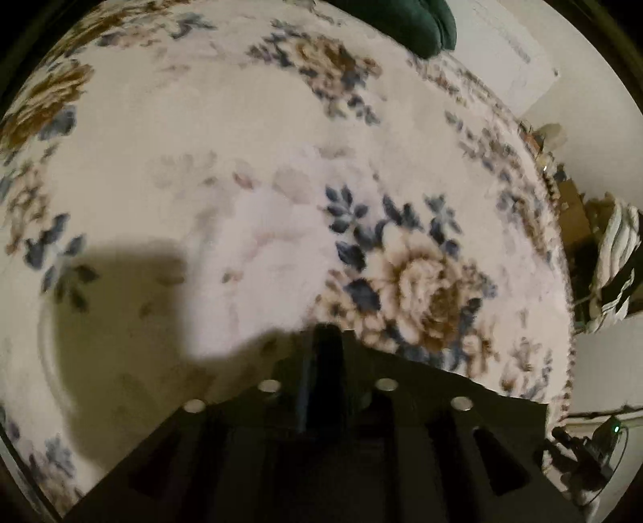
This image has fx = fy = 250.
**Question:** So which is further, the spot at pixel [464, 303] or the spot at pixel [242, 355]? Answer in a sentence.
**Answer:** That's the spot at pixel [464, 303].

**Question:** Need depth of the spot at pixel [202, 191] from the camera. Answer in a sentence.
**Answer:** It's roughly 14.3 cm from the lens.

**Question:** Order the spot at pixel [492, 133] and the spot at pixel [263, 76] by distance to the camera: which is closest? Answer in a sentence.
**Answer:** I'd say the spot at pixel [263, 76].

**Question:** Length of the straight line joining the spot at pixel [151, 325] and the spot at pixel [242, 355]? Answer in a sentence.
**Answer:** I get 5.9 cm.

